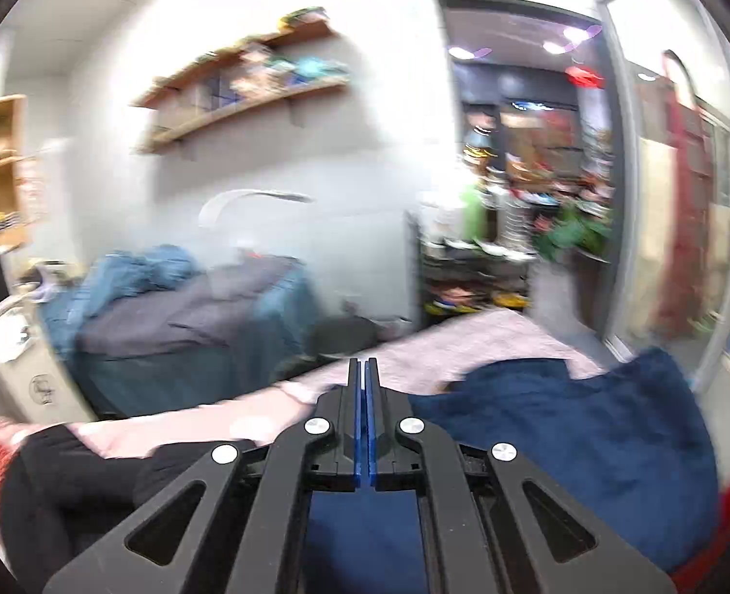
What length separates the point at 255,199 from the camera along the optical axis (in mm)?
1528

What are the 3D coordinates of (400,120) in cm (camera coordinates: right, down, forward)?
(17.5, -84.5, 125.4)

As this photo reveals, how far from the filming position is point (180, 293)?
53.55 inches

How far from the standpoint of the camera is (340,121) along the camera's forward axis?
129.2 centimetres

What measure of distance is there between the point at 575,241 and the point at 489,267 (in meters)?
1.63

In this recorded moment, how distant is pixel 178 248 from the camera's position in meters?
1.68

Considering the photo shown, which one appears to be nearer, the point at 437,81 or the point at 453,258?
the point at 453,258

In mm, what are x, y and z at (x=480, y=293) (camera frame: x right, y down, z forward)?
(386, -12, 946)

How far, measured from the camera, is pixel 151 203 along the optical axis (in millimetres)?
1605

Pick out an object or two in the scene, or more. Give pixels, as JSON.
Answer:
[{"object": "navy blue blanket", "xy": [580, 441]}, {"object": "black jacket", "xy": [71, 475]}]

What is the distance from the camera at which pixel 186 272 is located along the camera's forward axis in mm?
1574

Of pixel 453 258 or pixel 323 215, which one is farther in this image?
pixel 323 215

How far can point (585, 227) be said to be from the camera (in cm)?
175.1

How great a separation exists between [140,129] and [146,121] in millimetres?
84

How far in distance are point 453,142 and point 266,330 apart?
47.19 inches

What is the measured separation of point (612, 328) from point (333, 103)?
7.196 feet

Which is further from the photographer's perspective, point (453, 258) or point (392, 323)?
point (392, 323)

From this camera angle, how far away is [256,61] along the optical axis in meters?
1.02
